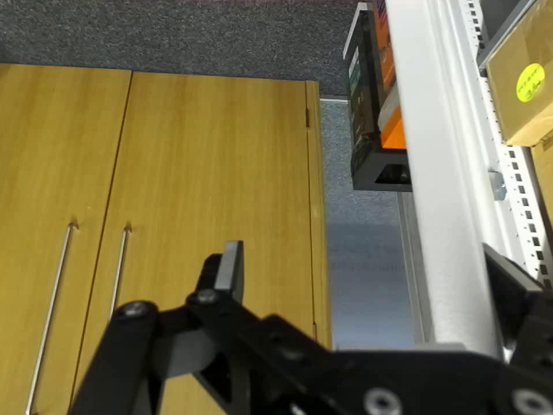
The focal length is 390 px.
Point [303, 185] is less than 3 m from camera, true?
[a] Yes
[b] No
[a] Yes
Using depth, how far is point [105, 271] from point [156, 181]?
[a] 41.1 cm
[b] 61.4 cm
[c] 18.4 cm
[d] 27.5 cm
[a] 41.1 cm
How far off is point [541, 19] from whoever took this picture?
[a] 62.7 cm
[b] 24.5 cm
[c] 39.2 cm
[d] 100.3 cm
[a] 62.7 cm
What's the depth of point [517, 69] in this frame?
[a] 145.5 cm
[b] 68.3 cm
[b] 68.3 cm
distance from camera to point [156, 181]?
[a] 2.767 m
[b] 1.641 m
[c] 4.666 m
[b] 1.641 m
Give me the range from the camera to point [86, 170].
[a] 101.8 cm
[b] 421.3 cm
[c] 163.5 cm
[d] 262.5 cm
[c] 163.5 cm
